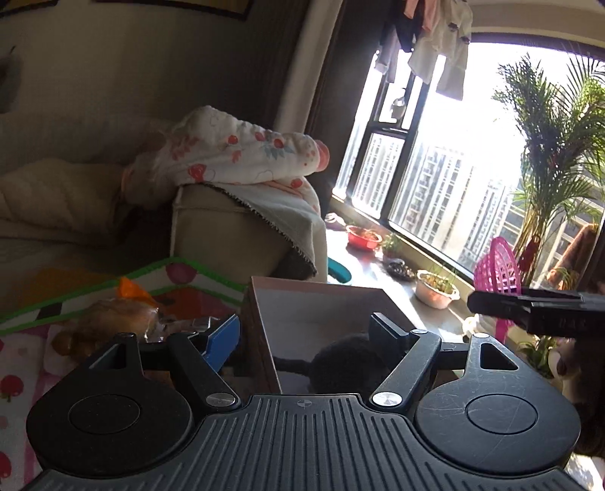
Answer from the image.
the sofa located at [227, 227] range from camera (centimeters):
39.4
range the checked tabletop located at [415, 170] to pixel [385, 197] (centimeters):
Can't see any checked tabletop
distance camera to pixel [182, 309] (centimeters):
33.1
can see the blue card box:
0
